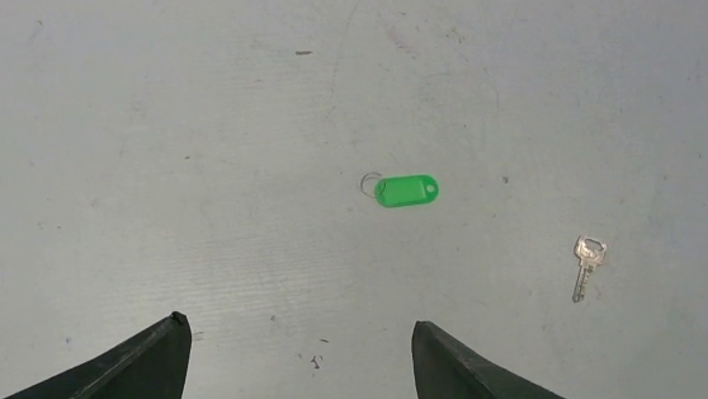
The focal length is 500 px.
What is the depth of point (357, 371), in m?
0.344
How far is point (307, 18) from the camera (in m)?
0.395
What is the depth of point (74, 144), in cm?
36.0
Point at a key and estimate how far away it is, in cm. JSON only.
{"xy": [586, 264], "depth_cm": 37.1}
